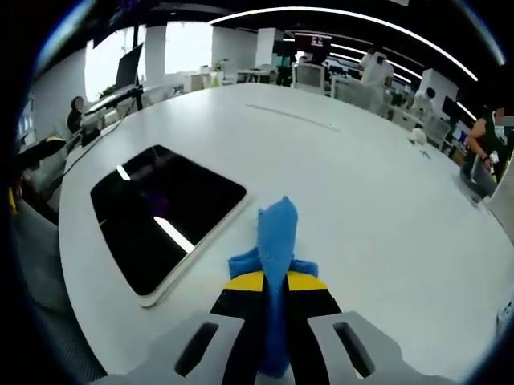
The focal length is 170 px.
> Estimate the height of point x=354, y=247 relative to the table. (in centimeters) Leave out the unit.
0.0
